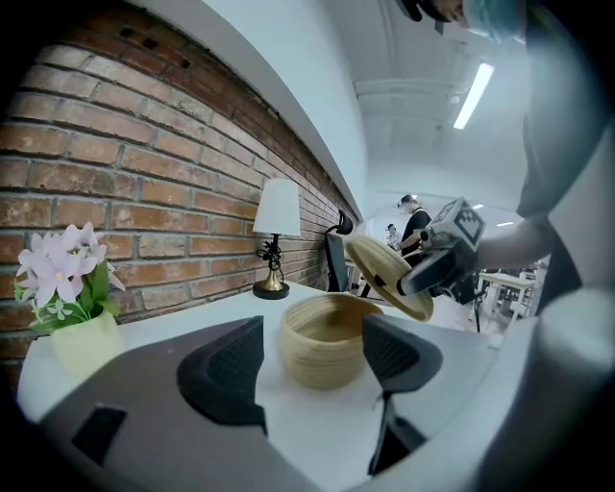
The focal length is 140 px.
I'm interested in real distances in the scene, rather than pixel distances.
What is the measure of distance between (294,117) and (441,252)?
66.0cm

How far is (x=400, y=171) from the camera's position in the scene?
2527 millimetres

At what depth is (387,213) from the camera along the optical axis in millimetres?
3091

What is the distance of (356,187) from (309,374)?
5.644ft

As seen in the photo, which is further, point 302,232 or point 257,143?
point 302,232

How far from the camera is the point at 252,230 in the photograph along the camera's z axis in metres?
0.50

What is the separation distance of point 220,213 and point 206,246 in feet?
0.34

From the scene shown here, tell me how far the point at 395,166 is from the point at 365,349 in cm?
347.6

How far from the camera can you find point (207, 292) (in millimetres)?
360

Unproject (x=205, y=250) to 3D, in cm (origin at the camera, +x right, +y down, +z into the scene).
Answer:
(-28.7, 1.5, 34.8)

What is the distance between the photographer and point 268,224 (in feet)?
1.37

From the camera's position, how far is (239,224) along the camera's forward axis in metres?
0.45

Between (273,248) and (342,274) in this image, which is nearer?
(273,248)

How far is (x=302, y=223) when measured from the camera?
83.0cm

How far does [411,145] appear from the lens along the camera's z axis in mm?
2357

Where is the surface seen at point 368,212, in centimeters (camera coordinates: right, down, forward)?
(123.4, -67.6, 288.4)

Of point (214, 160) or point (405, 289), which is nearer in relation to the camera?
point (405, 289)

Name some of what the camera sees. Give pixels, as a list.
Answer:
- round woven box (325, 338)
- white lamp (276, 235)
